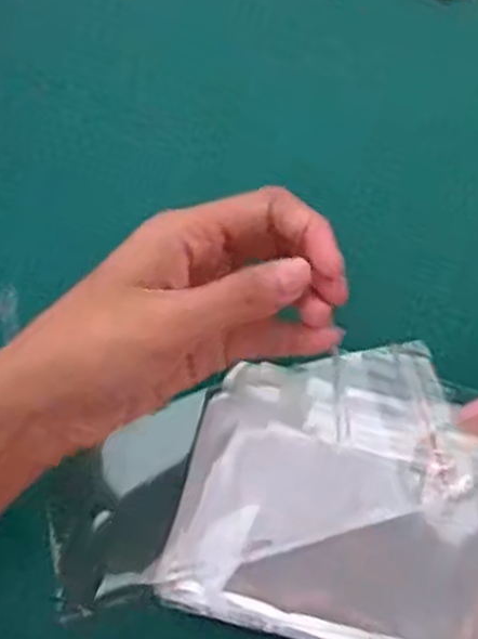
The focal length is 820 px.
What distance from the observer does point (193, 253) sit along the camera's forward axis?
11.66 inches

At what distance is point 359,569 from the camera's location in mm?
357

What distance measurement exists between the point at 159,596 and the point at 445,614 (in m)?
0.11

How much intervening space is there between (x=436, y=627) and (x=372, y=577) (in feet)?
0.10

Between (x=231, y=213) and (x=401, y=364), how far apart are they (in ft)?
0.39

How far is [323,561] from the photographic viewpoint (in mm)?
359

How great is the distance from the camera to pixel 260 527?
0.36m

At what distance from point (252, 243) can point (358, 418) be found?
0.11 meters

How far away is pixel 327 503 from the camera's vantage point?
362 millimetres

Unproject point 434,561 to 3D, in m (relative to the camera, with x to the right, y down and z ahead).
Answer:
(0.081, 0.097, 0.349)

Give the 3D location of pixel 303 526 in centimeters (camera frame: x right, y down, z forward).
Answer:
(2.8, 8.5, 36.2)

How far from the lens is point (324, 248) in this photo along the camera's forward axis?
0.938 ft

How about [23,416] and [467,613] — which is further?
[467,613]

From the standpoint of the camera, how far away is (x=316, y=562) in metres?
0.36

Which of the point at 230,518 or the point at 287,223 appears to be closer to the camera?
the point at 287,223

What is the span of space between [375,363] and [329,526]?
70 millimetres

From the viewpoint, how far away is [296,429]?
37.1 cm

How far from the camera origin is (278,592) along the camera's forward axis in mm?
358

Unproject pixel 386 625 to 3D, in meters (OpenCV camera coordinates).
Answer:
(0.061, 0.121, 0.352)

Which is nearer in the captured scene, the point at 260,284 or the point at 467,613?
the point at 260,284

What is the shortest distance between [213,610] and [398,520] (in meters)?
0.08
